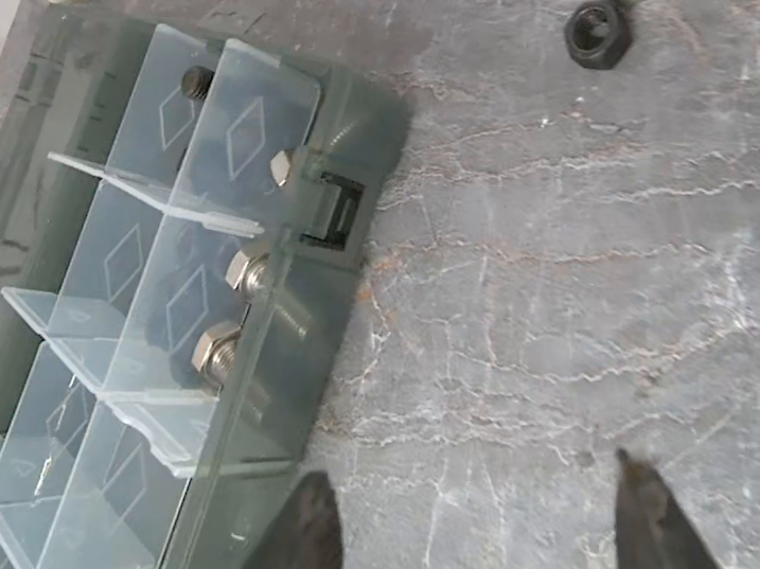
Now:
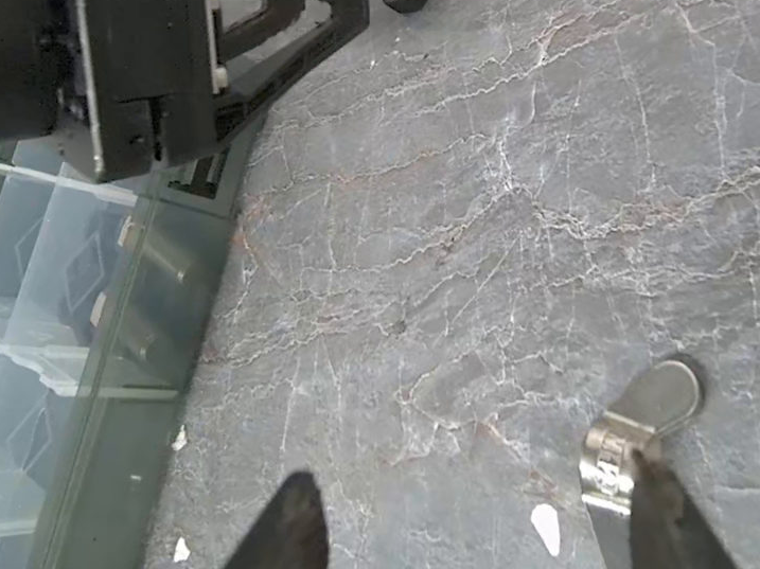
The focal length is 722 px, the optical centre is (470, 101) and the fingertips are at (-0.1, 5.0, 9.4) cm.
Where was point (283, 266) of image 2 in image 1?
[424, 342]
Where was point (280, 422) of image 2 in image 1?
[422, 529]
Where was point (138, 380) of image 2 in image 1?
[256, 453]
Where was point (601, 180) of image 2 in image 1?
out of view
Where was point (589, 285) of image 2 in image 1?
out of view
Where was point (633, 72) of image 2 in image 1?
out of view
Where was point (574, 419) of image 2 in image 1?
out of view
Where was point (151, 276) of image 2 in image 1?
[275, 336]
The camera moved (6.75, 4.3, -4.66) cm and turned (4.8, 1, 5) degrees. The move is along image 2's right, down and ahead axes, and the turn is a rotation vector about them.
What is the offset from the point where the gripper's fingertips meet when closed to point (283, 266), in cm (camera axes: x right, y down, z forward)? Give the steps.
In image 1: (424, 342)
Lens distortion: small
Without the rotation = (424, 342) rotated by (-4.8, -1, -5) degrees = (434, 415)
Parallax in x = 434 - 283 = 151 px
Pixels from centre = 434 - 470 = -36 px
Depth = (focal length * move right - pixels from centre * move ahead) / parallax = (722 * 6.75 - (-36) * (-4.66)) / 151 = (4873.5 - 167.76) / 151 = 4705.74 / 151 = 31.2 cm
Right of the camera: about -8.1 cm
Down from the camera: about 6.7 cm
Offset = (right, down, depth) - fingertips = (-8.1, 6.7, 31.2) - (-0.1, 5.0, 9.4) = (-8.0, 1.7, 21.8) cm
Is that point where the fingertips would close? no
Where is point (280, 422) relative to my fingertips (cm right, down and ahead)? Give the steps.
In image 1: (422, 529)
Lens distortion: small
Without the rotation = (422, 529) rotated by (-4.8, -1, -5) degrees = (449, 619)
Parallax in y = 619 - 422 = 197 px
Pixels from centre = 619 - 101 = 518 px
Depth = (focal length * move down - pixels from centre * move ahead) / parallax = (722 * 4.3 - 518 * (-4.66)) / 197 = (3104.6 - (-2413.88)) / 197 = 5518.48 / 197 = 28.0 cm
Right of the camera: about -7.4 cm
Down from the camera: about 11.7 cm
Offset = (right, down, depth) - fingertips = (-7.4, 11.7, 28.0) - (-0.1, 5.0, 9.4) = (-7.3, 6.7, 18.6) cm
Is that point where the fingertips would close? no
